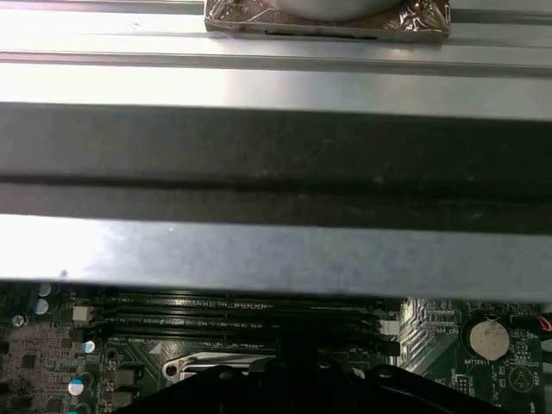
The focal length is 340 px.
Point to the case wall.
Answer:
[276, 147]

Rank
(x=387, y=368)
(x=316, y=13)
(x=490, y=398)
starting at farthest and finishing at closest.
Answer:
(x=316, y=13), (x=490, y=398), (x=387, y=368)

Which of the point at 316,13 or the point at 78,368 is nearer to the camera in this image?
the point at 78,368

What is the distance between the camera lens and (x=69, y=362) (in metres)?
0.175

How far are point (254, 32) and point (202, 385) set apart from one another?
211 mm

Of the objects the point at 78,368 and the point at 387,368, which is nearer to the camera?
the point at 387,368

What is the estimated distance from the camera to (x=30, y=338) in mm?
177

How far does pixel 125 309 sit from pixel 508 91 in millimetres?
264

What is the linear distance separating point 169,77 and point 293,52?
8.3 cm

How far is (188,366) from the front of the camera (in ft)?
0.568

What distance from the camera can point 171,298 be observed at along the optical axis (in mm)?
178

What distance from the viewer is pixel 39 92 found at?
0.717 ft

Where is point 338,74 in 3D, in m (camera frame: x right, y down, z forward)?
(0.042, -0.089, 0.223)

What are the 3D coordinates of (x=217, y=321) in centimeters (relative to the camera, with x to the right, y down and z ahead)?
(-2.9, 5.7, 17.6)

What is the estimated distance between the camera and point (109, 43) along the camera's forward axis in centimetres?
22.5

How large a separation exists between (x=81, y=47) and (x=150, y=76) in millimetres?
51

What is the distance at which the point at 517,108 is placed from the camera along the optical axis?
215 mm

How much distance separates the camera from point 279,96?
22.0 centimetres
